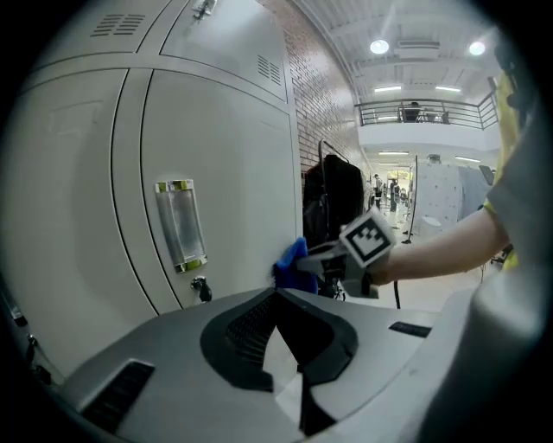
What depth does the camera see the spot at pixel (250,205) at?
20.1 centimetres
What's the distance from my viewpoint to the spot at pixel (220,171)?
15.8 centimetres
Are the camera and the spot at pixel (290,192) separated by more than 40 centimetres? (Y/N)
N
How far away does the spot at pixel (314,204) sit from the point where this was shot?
82.1 centimetres
